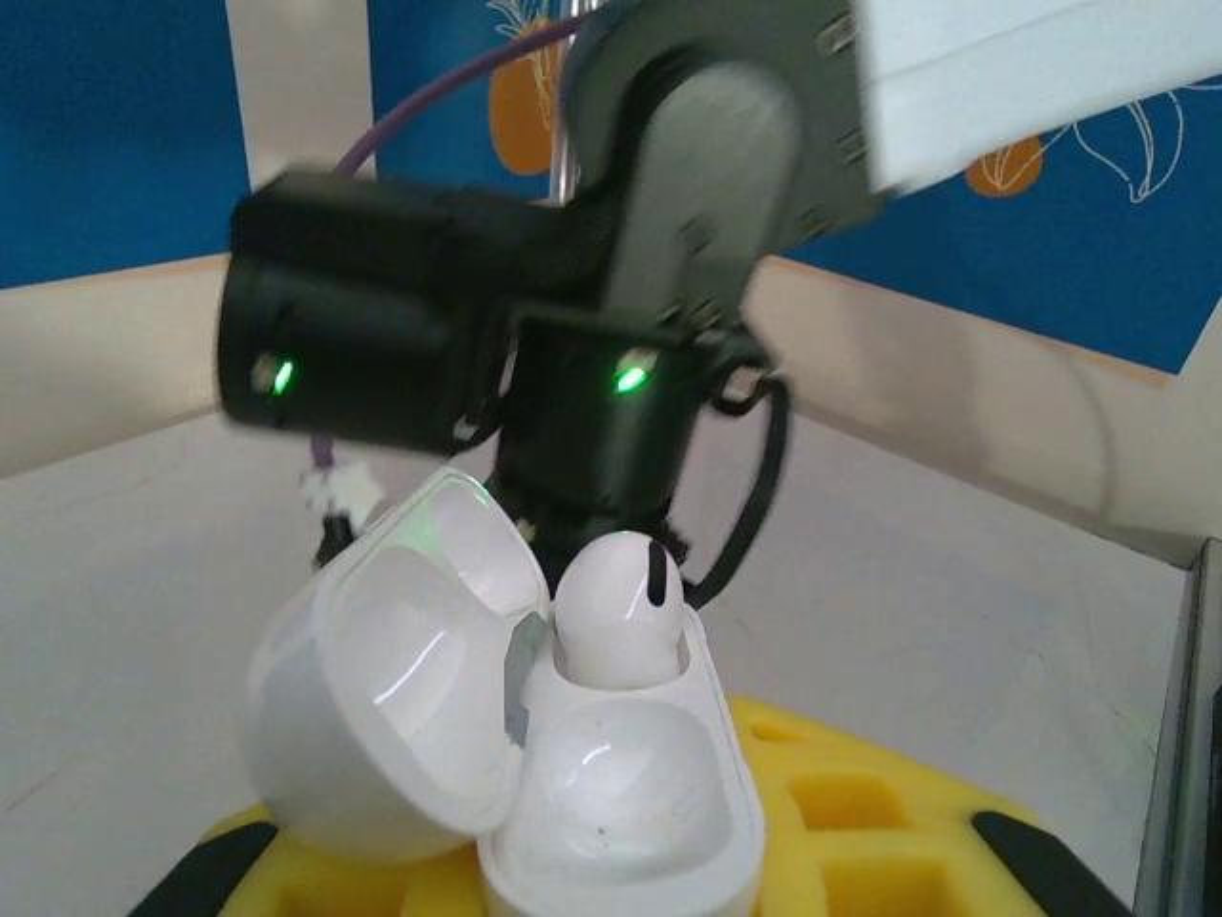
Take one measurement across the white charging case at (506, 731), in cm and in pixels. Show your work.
True span ~ 3.8 cm
Endpoints: (291, 602), (756, 882)
Span in the image = sqrt((756 - 291)**2 + (882 - 602)**2) = 543 px
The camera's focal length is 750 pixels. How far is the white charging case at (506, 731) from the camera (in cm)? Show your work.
Distance = focal length * true span / span in the image = 750 * 3.8 / 543 = 5.2 cm
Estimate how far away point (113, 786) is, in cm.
34.9
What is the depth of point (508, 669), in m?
0.07
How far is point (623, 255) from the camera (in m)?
0.16
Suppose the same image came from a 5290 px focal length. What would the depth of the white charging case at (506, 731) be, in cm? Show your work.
Distance = focal length * true span / span in the image = 5290 * 3.8 / 543 = 37.0 cm
